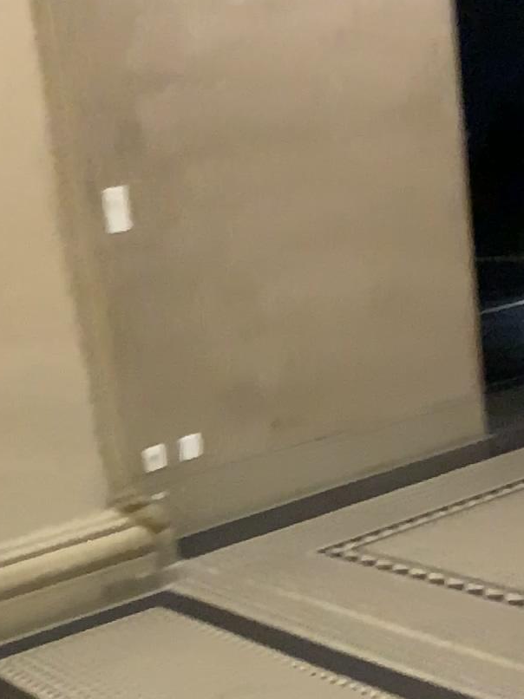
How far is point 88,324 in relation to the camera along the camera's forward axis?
4.44 meters

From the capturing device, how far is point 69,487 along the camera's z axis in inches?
169

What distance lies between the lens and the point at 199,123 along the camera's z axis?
4.94 metres

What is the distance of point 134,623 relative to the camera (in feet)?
13.2

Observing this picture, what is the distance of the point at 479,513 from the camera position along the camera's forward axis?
183 inches

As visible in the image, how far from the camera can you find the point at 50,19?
4501mm

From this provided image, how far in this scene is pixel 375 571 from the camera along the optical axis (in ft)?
13.7

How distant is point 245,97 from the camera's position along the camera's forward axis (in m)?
5.07
